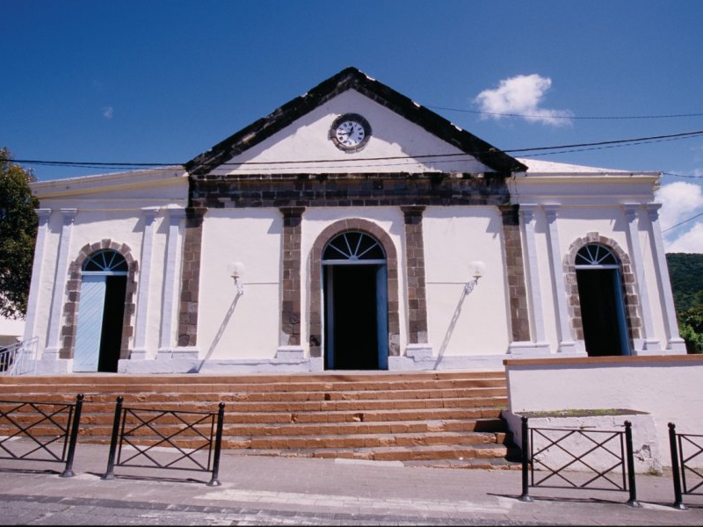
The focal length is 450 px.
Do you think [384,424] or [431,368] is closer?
[384,424]

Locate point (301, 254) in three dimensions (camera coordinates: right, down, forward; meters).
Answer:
(-1.25, -0.23, 11.47)

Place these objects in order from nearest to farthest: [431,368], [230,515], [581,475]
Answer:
[230,515]
[581,475]
[431,368]

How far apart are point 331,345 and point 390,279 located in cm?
233

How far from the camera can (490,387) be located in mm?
8584

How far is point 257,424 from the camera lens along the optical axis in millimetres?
7680

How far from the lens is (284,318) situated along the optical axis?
1103 cm

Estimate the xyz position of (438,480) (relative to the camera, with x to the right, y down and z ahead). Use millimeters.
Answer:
(1123, 2817, 5849)

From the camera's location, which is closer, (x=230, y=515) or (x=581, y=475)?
(x=230, y=515)

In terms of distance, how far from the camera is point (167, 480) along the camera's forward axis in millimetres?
5484

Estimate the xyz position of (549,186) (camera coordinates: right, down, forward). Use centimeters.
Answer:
(523, -203, 1182)

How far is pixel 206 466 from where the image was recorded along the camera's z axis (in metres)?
6.17

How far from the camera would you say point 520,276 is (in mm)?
11309

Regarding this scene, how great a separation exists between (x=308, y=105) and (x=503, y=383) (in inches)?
335

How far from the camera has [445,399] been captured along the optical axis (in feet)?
26.8

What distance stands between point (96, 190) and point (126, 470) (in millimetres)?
8337

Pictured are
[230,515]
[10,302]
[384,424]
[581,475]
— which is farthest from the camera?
[10,302]

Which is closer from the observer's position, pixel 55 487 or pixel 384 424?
pixel 55 487

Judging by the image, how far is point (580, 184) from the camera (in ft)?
38.8

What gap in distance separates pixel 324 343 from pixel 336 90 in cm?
680

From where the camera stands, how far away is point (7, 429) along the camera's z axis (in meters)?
7.86

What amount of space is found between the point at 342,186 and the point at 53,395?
766 centimetres

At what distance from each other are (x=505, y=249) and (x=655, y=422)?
17.3ft
